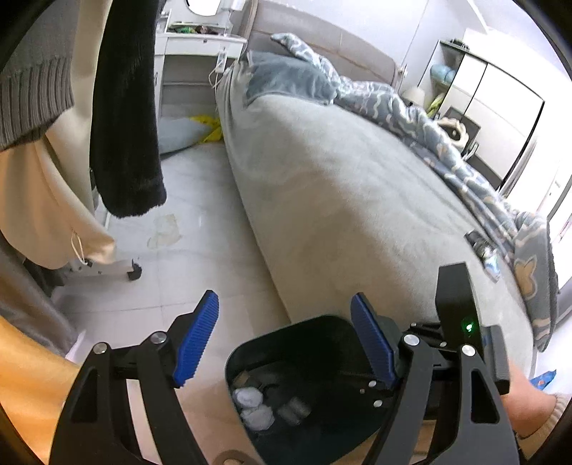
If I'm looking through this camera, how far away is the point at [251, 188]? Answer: 0.67 m.
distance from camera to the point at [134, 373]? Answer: 0.06 m.
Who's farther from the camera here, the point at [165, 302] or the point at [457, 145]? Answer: The point at [457, 145].
